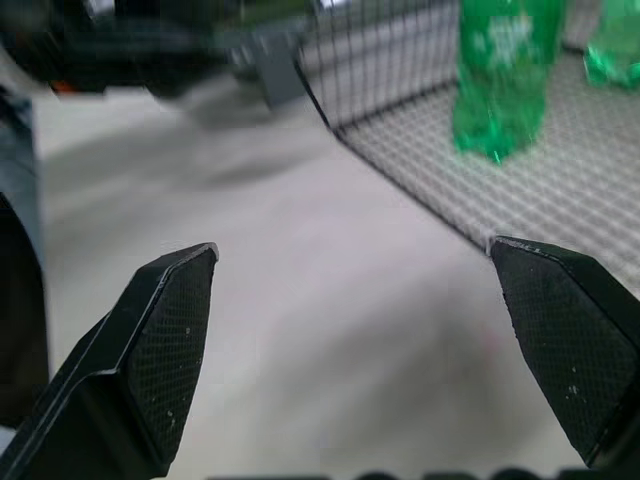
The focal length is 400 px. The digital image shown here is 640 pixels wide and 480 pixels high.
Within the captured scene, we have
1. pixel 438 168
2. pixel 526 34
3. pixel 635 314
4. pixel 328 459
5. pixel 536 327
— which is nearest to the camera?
pixel 635 314

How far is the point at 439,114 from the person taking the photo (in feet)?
1.045

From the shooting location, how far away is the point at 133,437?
6.4 cm

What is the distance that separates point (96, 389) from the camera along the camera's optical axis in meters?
0.057

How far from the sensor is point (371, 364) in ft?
0.562

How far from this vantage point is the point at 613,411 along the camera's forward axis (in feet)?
0.201

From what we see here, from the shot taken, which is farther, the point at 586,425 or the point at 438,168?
the point at 438,168

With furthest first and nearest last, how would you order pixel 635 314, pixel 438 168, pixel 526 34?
pixel 438 168 > pixel 526 34 > pixel 635 314

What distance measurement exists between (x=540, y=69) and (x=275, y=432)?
9.85 inches

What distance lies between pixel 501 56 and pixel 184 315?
8.95 inches

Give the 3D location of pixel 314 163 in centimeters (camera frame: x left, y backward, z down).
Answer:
(0.0, -28.9, -5.5)

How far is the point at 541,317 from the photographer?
0.264 ft

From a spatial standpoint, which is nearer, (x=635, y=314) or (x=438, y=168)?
(x=635, y=314)

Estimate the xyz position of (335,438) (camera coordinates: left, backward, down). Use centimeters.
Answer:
(-0.8, -15.3, 7.8)

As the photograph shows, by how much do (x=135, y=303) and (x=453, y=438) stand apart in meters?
0.130

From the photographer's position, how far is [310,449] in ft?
0.493

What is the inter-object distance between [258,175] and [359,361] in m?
0.162

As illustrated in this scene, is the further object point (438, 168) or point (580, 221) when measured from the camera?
point (438, 168)

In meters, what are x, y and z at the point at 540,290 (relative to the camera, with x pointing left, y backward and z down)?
(-0.047, -0.081, 0.011)

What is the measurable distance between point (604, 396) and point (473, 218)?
180mm

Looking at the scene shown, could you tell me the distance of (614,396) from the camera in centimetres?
6.1

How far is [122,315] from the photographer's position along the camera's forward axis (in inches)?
2.56

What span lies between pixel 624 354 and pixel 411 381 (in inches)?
4.44
